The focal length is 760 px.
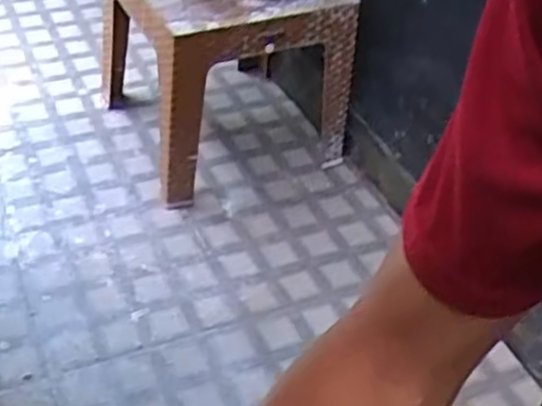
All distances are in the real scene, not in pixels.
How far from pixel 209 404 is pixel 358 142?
0.759m

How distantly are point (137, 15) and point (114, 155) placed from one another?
0.397m

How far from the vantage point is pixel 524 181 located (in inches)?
11.62

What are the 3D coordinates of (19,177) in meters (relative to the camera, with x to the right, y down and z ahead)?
(-0.565, -0.056, 1.674)

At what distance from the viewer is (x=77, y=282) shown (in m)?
1.524

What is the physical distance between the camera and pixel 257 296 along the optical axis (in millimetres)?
1560

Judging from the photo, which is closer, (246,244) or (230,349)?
(230,349)

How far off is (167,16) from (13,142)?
1.725 ft

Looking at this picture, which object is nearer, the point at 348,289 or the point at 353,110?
the point at 348,289

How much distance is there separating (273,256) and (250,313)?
169 mm

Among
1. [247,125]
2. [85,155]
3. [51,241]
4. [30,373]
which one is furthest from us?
[247,125]

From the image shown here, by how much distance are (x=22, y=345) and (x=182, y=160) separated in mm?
503

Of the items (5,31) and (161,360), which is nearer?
(161,360)

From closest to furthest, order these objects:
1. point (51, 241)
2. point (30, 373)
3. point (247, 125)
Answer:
point (30, 373), point (51, 241), point (247, 125)

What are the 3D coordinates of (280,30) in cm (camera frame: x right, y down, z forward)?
(1.9, -35.2, 154.4)

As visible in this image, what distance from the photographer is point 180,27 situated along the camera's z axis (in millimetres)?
1459

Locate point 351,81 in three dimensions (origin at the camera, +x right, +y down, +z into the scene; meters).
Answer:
(0.182, -0.275, 1.732)

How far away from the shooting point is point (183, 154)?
1.613 metres

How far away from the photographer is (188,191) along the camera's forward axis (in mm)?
1698

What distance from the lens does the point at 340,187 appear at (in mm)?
1840

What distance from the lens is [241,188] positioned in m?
1.786

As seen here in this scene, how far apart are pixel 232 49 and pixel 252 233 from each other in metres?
0.422

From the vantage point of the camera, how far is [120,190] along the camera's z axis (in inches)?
68.12
